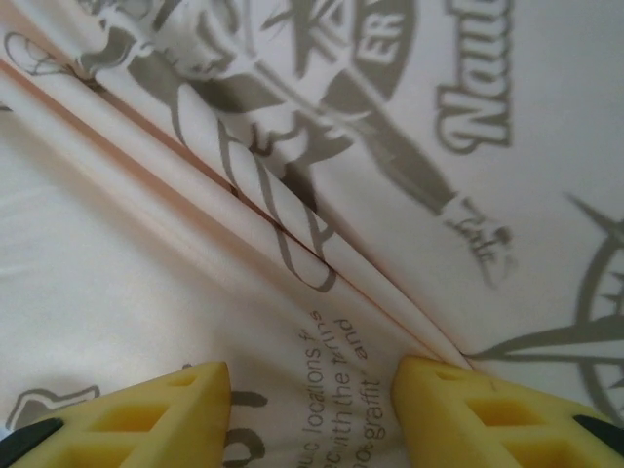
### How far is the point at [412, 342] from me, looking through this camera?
9.7 cm

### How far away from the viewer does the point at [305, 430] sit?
10.1 cm

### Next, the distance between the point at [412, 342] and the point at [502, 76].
6.8 cm

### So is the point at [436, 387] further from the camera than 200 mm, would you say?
no

